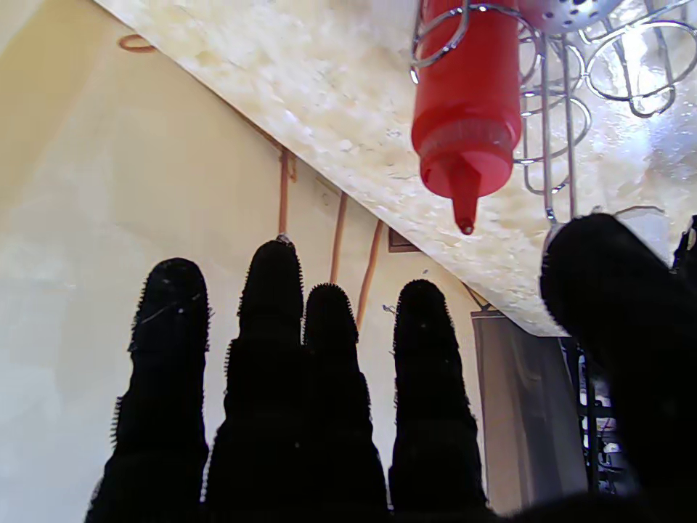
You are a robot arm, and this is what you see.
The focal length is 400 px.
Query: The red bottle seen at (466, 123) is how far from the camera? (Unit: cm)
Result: 15.6
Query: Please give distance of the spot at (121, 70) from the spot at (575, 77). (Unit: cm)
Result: 32.3
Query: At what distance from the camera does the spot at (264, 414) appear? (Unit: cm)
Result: 8.4
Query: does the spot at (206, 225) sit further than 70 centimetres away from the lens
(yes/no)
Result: no
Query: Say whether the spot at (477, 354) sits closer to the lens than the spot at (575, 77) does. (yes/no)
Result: no
